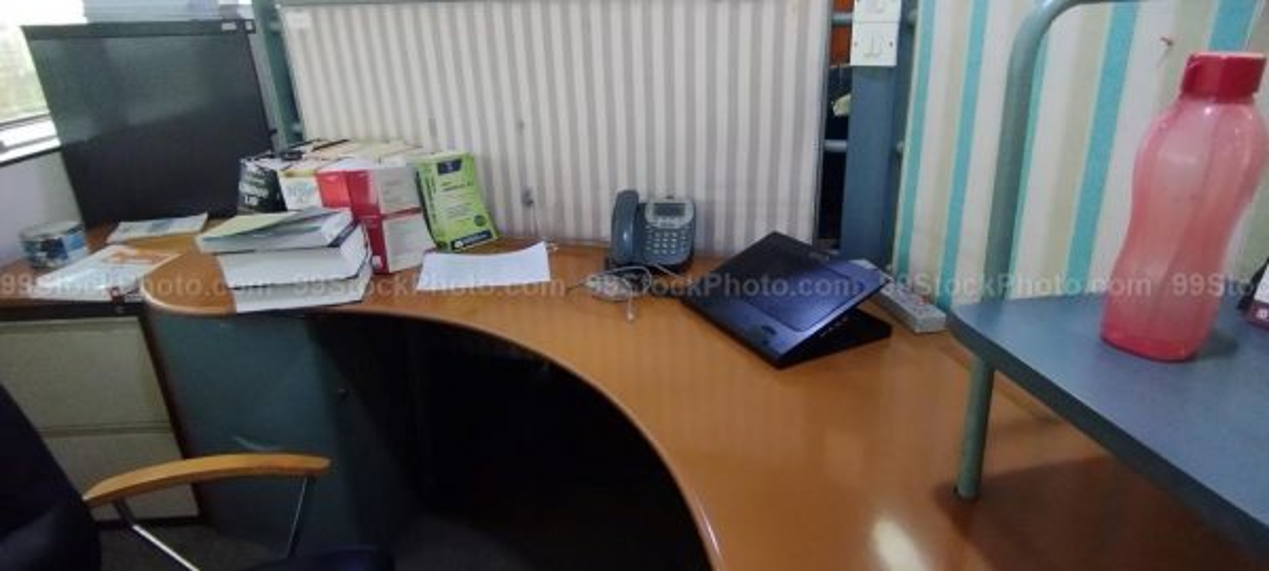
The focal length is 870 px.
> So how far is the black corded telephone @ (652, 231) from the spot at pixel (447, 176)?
Roughly 1.7 feet in a straight line.
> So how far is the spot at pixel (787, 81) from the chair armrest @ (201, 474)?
Roughly 4.5 feet in a straight line.
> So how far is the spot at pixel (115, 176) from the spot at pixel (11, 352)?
Roughly 1.8 feet in a straight line.
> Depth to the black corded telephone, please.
I'd say 6.4 feet.
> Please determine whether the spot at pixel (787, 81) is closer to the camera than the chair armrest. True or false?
false
